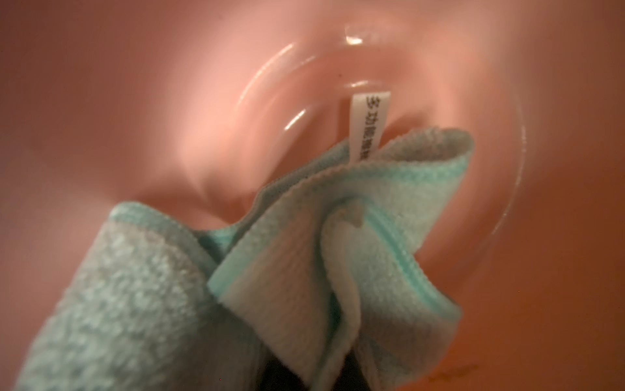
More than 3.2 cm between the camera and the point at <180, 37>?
yes
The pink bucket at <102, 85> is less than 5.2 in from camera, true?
yes
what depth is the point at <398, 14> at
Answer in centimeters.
7.7 cm
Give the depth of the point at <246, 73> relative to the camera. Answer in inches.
3.0 in
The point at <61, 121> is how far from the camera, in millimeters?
54 mm
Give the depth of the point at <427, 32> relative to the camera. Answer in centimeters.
7.9 cm
